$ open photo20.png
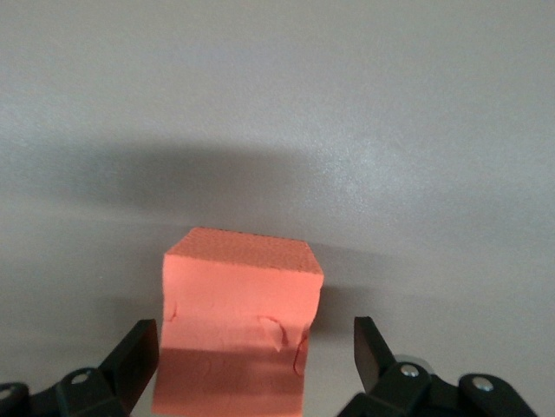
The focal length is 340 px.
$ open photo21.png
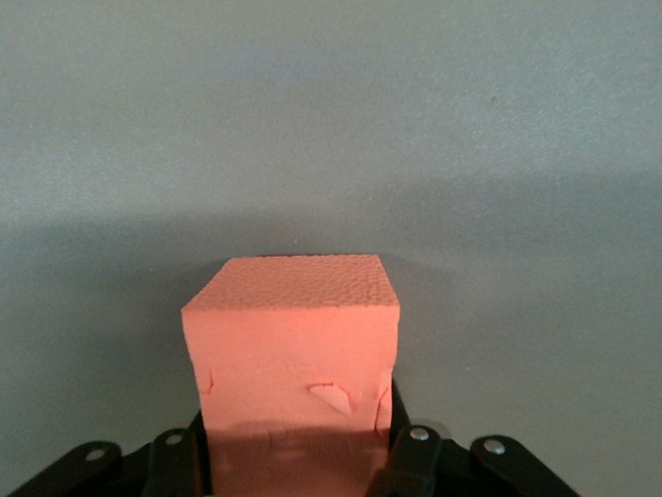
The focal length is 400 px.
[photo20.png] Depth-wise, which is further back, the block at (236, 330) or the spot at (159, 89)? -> the spot at (159, 89)
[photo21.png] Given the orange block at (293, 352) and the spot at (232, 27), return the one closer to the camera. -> the orange block at (293, 352)
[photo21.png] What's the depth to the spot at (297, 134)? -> approx. 15.5 cm
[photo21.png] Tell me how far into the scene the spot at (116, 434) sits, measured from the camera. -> approx. 18.3 cm
